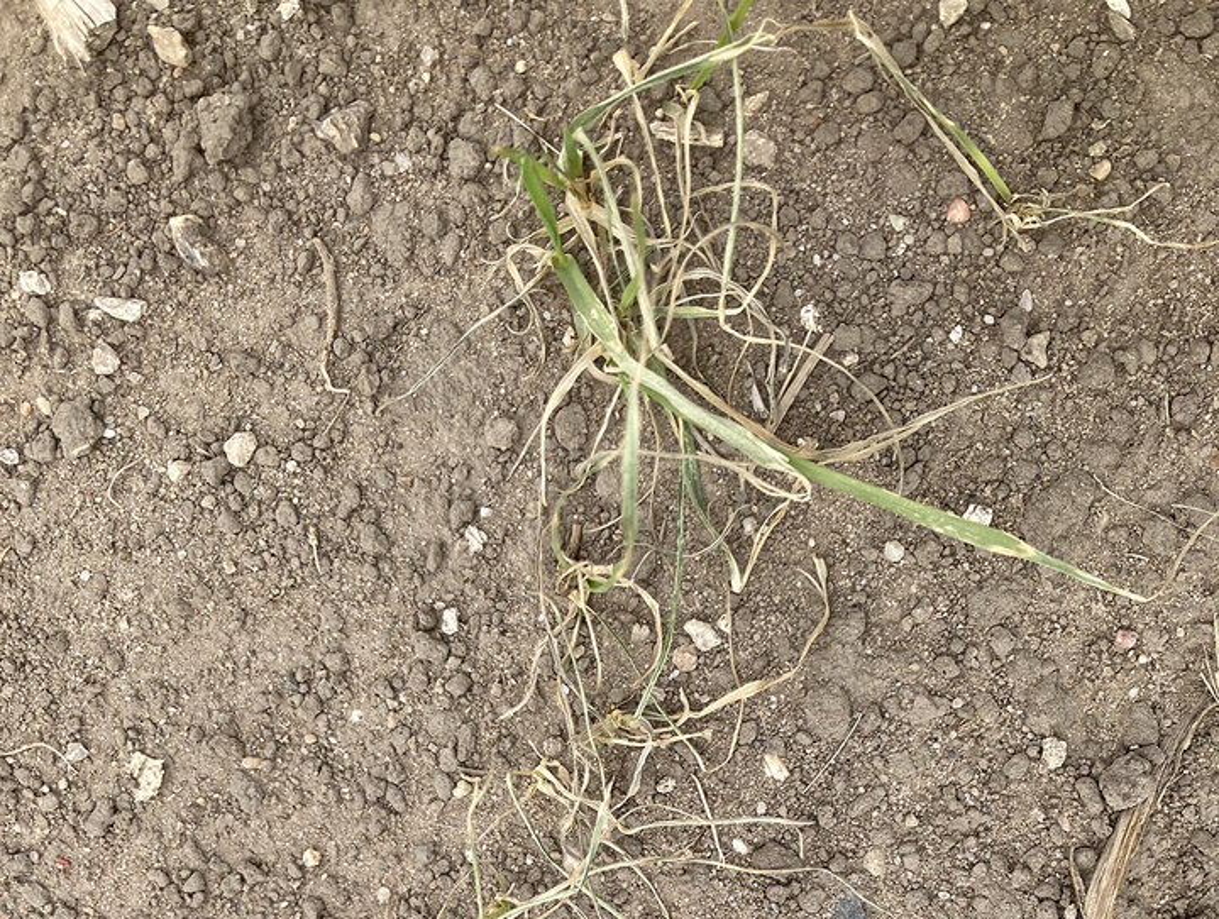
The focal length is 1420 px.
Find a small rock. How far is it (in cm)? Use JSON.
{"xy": [224, 126], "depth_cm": 42.2}
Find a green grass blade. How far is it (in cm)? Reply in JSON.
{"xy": [788, 454], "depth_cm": 40.2}
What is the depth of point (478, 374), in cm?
43.1
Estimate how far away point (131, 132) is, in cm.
43.1
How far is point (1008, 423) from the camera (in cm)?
42.6
